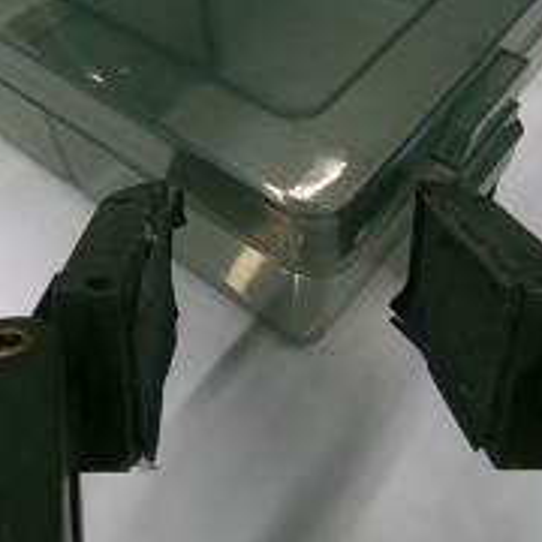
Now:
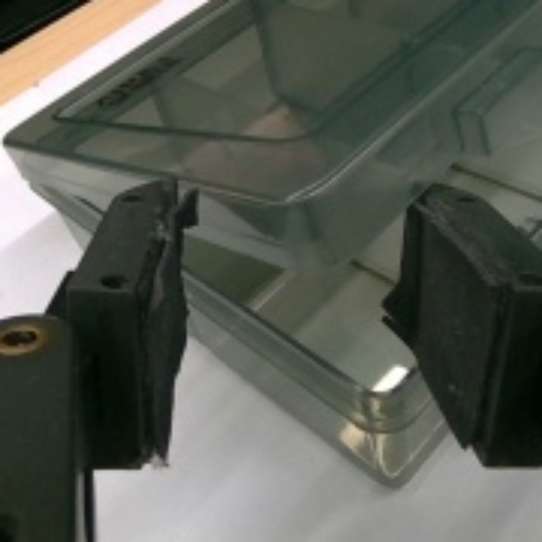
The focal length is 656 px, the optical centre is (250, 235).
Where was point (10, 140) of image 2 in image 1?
out of view
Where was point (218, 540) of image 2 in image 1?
hidden
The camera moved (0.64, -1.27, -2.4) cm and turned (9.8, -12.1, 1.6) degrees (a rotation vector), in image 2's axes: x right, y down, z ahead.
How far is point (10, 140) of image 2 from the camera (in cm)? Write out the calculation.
Same point in image 1: out of view, so can't triangulate
Depth ≈ 19.1 cm
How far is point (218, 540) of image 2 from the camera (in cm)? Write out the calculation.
Same point in image 1: hidden, so can't triangulate
Depth ≈ 14.2 cm
